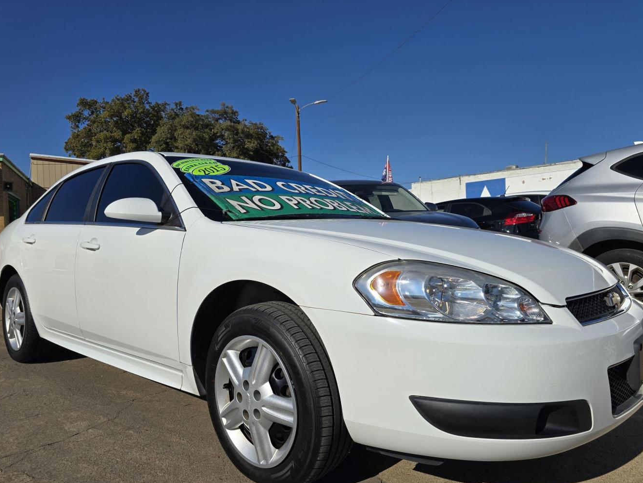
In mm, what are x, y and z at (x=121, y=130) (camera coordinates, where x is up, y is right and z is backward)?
(6011, -10822, -26814)

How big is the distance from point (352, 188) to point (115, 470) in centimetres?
481

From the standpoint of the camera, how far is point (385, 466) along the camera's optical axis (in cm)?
221

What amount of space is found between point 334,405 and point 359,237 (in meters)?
0.66

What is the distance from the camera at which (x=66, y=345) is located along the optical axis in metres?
3.24

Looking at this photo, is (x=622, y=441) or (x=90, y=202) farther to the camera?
(x=90, y=202)

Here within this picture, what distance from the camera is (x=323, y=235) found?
2.01m

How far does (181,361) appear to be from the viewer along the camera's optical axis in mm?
2328

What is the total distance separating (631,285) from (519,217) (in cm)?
398

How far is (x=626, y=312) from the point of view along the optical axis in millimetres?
2016

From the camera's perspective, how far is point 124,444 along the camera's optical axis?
2.43m

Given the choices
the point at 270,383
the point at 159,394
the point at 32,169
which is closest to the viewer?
the point at 270,383

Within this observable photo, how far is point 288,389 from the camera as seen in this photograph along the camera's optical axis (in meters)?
1.89

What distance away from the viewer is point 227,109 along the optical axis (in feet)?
87.6

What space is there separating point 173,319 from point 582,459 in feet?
6.36

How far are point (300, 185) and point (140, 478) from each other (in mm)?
1822

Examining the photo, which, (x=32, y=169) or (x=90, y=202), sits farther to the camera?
(x=32, y=169)

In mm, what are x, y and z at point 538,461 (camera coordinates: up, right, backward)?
(-968, 955, -2198)

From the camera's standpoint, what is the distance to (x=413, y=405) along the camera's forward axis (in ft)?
5.32

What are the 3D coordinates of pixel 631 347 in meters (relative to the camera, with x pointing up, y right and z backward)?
(-0.39, 1.15, -1.86)

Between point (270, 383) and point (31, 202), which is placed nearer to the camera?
point (270, 383)

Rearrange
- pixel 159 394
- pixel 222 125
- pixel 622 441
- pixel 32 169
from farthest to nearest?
pixel 222 125
pixel 32 169
pixel 159 394
pixel 622 441

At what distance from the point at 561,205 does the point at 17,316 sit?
15.4ft
